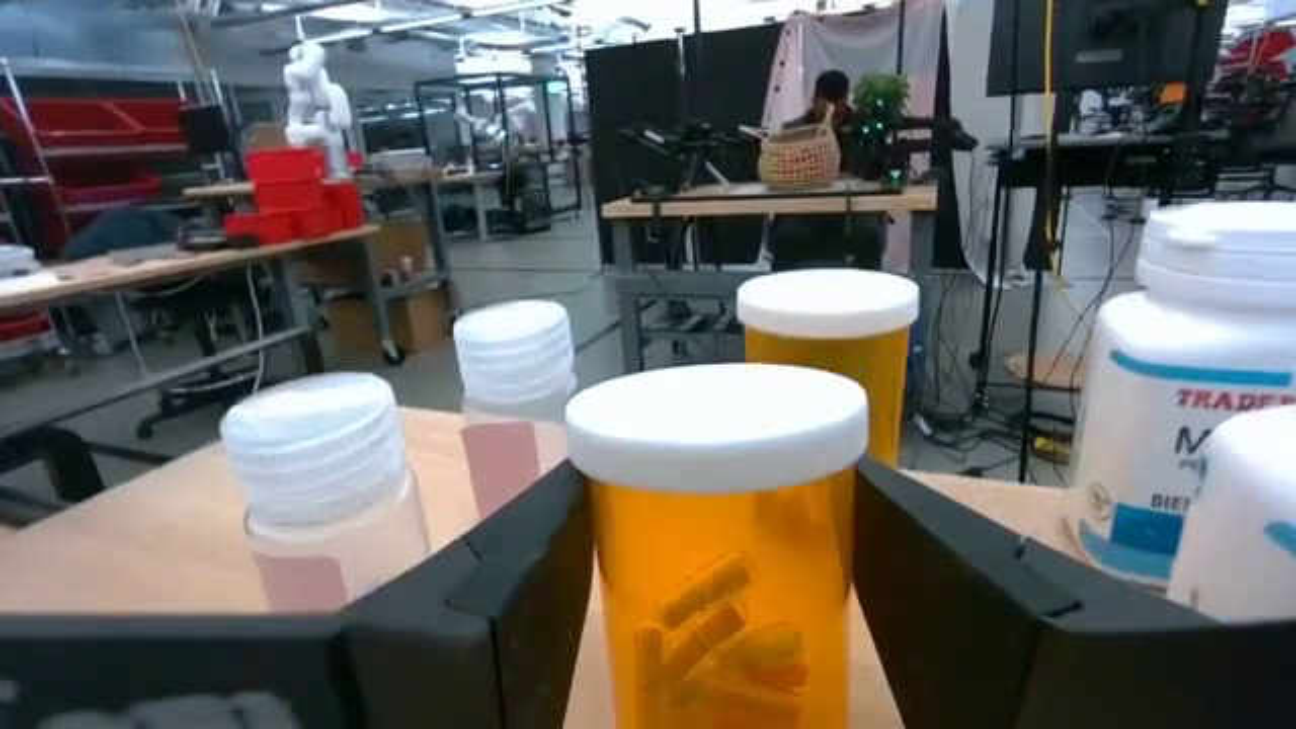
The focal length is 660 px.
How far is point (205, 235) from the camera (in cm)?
274.1
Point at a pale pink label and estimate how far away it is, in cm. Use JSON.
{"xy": [497, 442], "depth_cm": 17.7}
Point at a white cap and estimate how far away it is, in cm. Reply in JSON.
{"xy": [713, 428], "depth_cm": 8.6}
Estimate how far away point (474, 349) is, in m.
0.174
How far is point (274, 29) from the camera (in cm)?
507.4
